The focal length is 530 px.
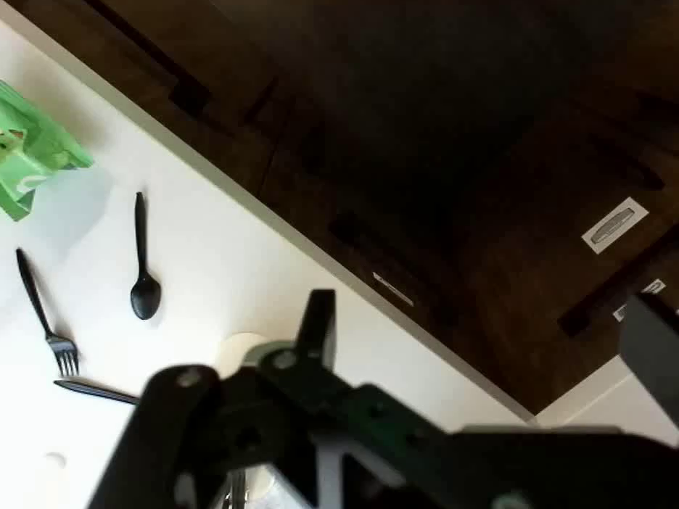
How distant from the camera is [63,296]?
55.6 cm

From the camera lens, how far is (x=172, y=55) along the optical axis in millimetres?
679

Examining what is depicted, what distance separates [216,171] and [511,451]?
0.474 m

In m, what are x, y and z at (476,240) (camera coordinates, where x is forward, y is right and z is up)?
(1.125, 0.294, 0.030)

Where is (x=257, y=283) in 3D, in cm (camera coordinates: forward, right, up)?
(54.8, -8.2, -3.0)

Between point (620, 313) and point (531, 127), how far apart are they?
28.50 inches

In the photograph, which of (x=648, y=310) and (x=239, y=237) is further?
(x=239, y=237)

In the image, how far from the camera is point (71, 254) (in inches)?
20.98

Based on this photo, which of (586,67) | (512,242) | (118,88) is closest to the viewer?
(118,88)

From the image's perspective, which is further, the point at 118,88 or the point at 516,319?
the point at 516,319

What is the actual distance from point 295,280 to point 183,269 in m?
0.111

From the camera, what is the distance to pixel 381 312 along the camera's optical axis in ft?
1.854

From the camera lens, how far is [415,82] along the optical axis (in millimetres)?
1261

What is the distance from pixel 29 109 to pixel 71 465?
16.88 inches

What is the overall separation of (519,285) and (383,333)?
1.340ft

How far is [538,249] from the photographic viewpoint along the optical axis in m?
0.915

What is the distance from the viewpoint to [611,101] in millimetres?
1034

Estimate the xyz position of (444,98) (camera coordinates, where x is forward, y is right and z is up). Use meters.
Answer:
(1.274, 0.254, 0.378)

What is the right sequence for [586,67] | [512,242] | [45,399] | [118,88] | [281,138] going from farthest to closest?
[586,67], [512,242], [281,138], [45,399], [118,88]

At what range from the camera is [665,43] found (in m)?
1.014

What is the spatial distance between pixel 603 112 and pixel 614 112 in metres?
0.032

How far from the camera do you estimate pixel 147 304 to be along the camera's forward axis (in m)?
0.544

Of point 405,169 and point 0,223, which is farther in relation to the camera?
point 405,169
